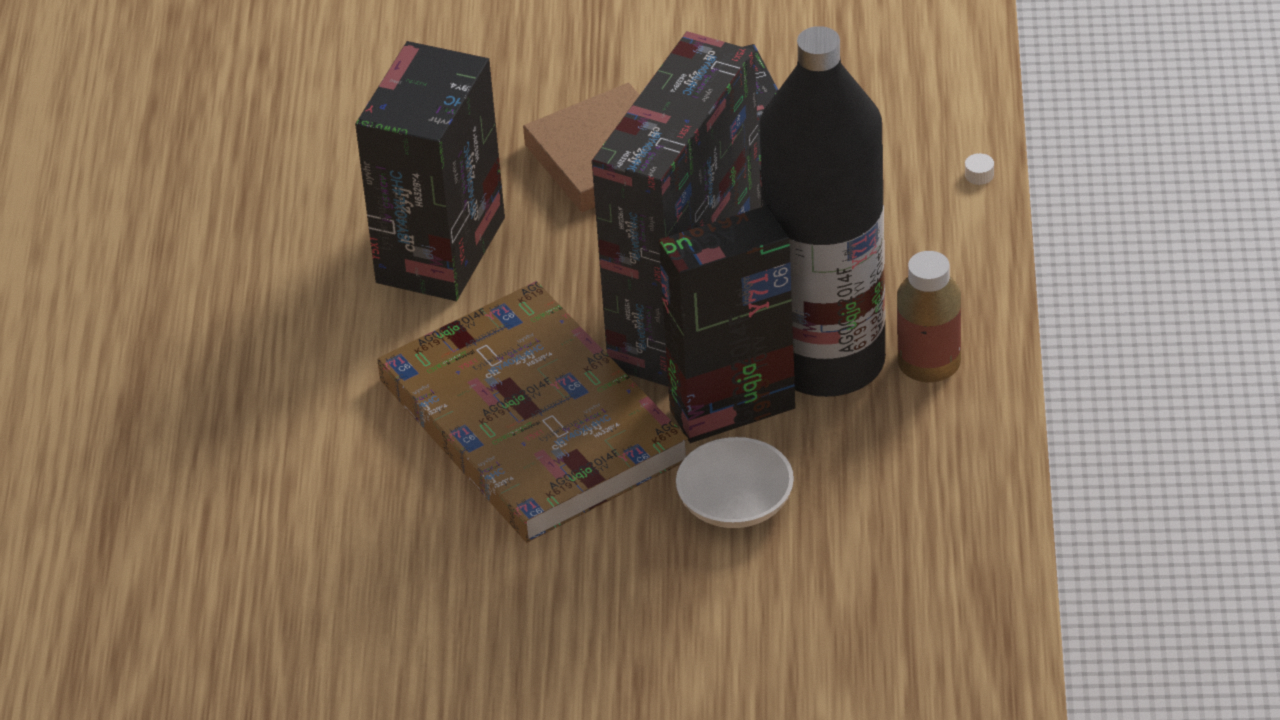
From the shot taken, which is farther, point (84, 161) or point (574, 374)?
point (84, 161)

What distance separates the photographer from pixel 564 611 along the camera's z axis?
305.9 centimetres

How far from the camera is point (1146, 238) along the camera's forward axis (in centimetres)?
468.2

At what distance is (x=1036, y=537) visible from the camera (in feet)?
10.129

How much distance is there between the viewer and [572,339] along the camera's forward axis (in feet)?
10.576

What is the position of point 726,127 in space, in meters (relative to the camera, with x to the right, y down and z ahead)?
(0.064, -0.171, 3.154)

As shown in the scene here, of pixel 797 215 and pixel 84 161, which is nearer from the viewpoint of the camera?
pixel 797 215

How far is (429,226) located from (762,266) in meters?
0.300

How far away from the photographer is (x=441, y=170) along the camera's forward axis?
3197 millimetres

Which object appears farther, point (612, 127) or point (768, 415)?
point (612, 127)

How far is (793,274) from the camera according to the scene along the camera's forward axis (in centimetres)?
312.0

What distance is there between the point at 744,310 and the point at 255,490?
387mm

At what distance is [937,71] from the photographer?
11.336ft

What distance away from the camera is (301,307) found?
10.816 ft

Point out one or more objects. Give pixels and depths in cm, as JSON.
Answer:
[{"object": "box", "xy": [671, 184], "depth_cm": 308.5}, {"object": "bottle", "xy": [929, 319], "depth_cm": 315.9}]

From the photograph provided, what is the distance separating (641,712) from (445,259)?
1.471ft

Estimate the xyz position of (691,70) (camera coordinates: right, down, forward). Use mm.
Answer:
(38, -212, 3148)

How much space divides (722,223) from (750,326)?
0.083 meters
